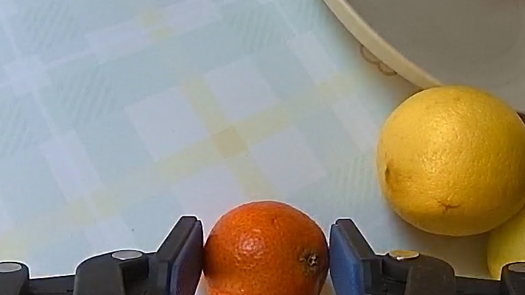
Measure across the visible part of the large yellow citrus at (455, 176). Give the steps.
Actual size ≈ 5.2 cm
Opposite edges: (455, 86), (455, 235)
Size in the image = 235 − 86 = 149 px
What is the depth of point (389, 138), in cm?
19.0
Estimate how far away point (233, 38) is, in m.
0.222
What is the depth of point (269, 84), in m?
0.218
